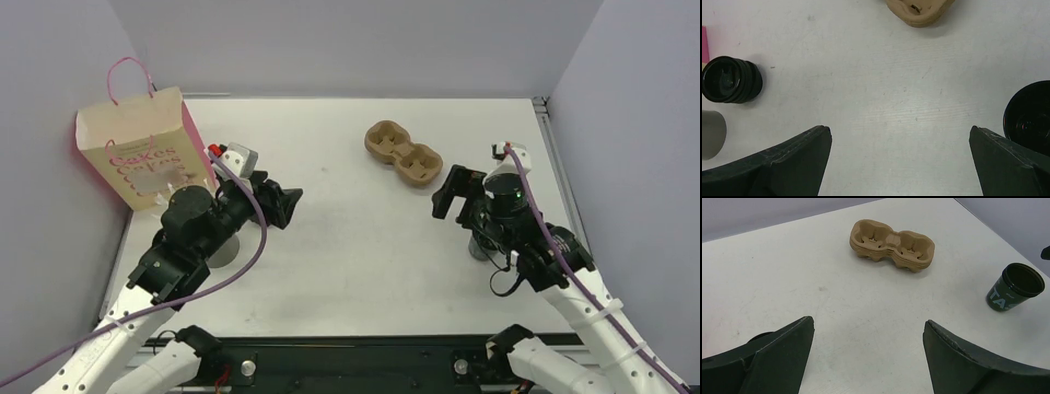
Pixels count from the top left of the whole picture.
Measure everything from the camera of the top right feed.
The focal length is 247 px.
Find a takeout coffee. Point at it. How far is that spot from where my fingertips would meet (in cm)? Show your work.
Where the fingertips would meet: pixel (896, 120), depth ~ 14.9 cm
Takeout coffee: pixel (730, 80), depth ~ 47.9 cm
Ahead = object depth - fingertip depth = 47.9 - 14.9 = 33.0 cm
Right of the fingertips ~ -33.2 cm
Down from the fingertips ~ -3.7 cm
Total distance = sqrt(ahead**2 + right**2 + down**2) = sqrt(33.0**2 + (-33.2)**2 + (-3.7)**2) = 47.0 cm
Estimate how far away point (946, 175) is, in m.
0.359
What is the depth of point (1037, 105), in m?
0.296
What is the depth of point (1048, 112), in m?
0.300
